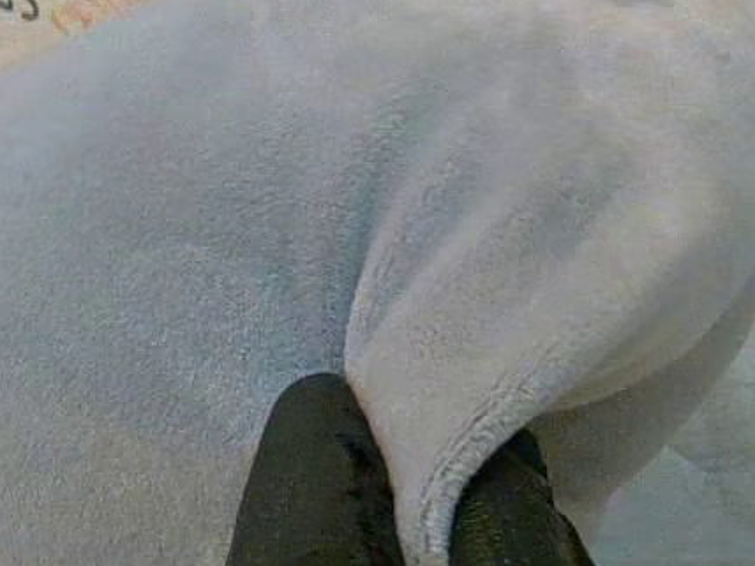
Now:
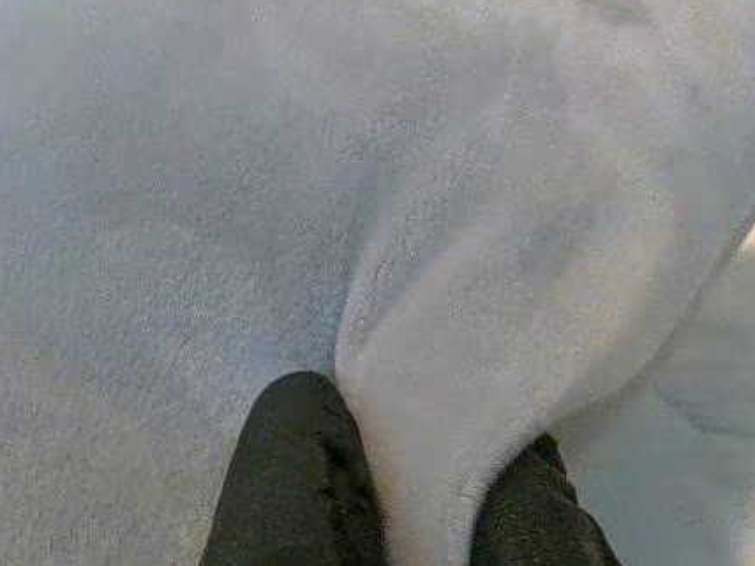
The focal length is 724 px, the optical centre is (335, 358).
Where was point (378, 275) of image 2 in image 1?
moved
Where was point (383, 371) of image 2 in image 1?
moved
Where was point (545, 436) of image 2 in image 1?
on the gripper
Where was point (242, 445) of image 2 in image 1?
on the gripper
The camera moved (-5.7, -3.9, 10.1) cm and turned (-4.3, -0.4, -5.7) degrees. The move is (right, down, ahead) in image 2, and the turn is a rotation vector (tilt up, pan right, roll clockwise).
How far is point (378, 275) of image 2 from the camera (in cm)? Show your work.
In image 1: it moved, so can't triangulate
Estimated depth ≈ 10.0 cm
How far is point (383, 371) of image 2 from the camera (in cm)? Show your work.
In image 1: it moved, so can't triangulate
Estimated depth ≈ 8.9 cm
